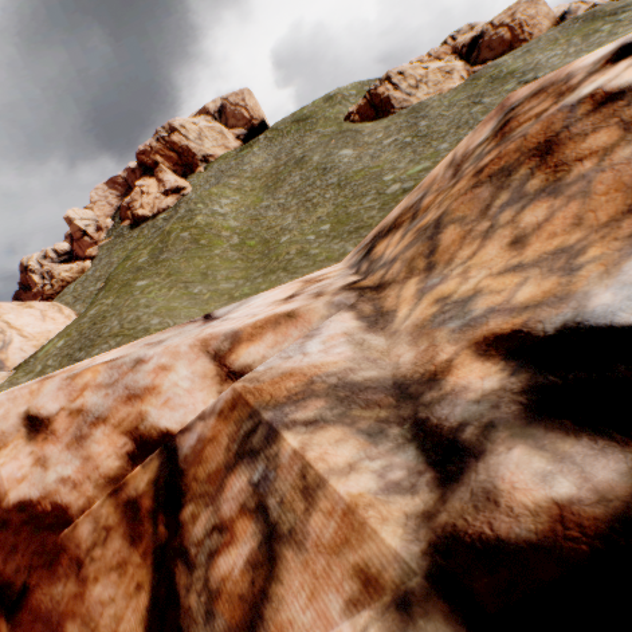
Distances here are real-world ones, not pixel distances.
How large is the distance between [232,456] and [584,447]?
6.49ft

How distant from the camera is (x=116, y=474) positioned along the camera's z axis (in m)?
3.81

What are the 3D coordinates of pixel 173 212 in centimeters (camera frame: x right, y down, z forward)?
(-2331, -1672, 6861)

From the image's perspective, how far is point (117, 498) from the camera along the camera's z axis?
130 inches

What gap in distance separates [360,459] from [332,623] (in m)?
0.81

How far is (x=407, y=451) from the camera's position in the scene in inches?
96.8

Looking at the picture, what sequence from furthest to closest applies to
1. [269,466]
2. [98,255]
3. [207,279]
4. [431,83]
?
[98,255], [431,83], [207,279], [269,466]

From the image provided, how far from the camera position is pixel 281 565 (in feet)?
7.64

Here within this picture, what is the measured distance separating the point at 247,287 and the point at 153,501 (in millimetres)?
25147

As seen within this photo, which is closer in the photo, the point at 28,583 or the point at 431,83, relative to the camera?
the point at 28,583

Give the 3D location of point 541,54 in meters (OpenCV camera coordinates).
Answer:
(20.02, -23.50, 42.53)

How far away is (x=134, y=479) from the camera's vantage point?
327 centimetres

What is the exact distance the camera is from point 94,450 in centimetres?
395

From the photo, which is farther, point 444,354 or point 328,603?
point 444,354

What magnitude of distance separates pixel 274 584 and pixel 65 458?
9.20 feet

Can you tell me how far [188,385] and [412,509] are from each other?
262 cm

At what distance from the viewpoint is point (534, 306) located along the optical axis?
8.62 feet

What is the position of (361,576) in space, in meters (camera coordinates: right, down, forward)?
(0.21, 1.26, 2.04)

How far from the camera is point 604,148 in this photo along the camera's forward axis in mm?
3163

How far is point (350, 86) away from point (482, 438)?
296 ft

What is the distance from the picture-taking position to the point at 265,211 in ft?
141

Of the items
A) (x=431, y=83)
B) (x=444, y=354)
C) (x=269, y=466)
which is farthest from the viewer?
(x=431, y=83)

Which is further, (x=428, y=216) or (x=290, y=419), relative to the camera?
(x=428, y=216)
